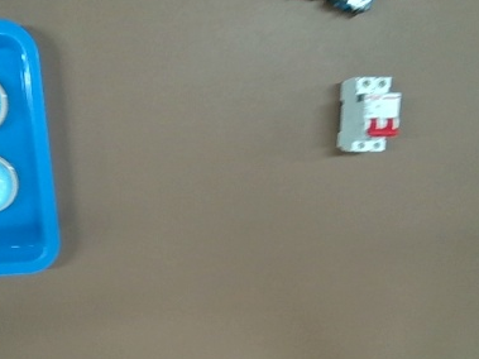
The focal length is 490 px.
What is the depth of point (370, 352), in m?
0.636
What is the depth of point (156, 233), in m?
0.576
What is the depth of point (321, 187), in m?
0.577
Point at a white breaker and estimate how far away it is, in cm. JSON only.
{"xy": [369, 106], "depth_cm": 49.3}
